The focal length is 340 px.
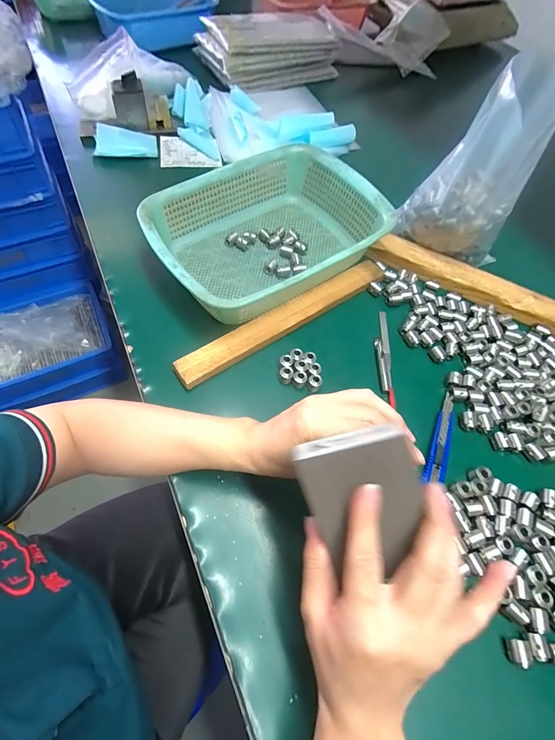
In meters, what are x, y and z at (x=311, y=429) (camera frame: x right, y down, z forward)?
(0.023, 0.044, 0.246)

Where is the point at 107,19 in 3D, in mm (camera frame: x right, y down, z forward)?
(-401, -809, 764)

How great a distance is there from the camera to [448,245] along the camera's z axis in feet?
1.63

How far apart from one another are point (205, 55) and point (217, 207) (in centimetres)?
53.4

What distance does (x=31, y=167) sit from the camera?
0.79 m

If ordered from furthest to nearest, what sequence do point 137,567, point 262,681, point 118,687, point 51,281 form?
point 51,281 → point 137,567 → point 262,681 → point 118,687

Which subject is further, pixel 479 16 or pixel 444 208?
pixel 479 16

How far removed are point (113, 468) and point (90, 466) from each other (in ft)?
0.08

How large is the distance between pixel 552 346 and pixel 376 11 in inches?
38.78

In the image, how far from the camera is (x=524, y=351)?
0.46m

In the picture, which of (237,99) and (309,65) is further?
(309,65)

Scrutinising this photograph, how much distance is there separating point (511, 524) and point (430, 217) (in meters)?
0.38

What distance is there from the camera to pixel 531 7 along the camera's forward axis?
148.5 cm

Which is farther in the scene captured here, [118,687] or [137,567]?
[137,567]

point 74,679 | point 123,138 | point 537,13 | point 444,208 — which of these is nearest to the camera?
point 74,679

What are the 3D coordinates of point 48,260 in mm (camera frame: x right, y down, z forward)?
(-711, -337, 986)

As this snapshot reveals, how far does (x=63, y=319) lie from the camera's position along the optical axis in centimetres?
102.6

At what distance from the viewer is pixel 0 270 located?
37.09 inches

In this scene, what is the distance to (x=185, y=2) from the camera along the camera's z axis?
847 mm

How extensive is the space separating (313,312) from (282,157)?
0.25m

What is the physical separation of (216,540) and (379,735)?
170 millimetres

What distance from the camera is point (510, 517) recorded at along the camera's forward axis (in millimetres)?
347

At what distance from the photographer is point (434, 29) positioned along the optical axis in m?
0.82
